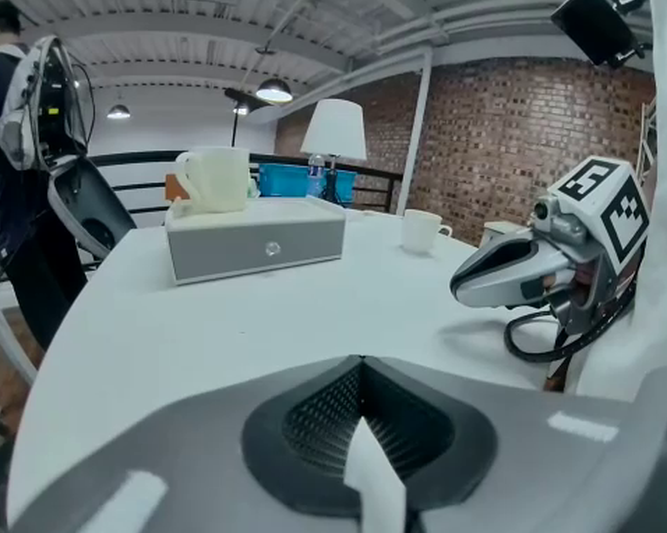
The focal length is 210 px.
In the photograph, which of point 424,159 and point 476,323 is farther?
point 424,159

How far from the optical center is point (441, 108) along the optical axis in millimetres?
1792

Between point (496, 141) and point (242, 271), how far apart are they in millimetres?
2310

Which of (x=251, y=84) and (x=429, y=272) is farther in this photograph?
(x=251, y=84)

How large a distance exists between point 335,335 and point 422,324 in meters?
0.10

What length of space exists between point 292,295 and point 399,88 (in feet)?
10.59

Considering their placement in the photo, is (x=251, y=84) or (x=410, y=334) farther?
(x=251, y=84)

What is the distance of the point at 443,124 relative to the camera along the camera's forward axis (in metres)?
1.84

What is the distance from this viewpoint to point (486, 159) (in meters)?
1.56

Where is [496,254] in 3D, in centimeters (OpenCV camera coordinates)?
(16.9, -1.0, 18.2)

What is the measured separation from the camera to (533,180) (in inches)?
48.90

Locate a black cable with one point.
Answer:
(549, 356)

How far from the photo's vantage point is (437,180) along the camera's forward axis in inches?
81.49

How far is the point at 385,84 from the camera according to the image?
7.751 feet

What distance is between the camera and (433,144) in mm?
2004

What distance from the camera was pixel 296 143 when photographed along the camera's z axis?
4.85 metres

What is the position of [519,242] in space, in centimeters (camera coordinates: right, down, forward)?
(18.9, -2.3, 16.6)

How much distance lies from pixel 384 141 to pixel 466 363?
3120 mm
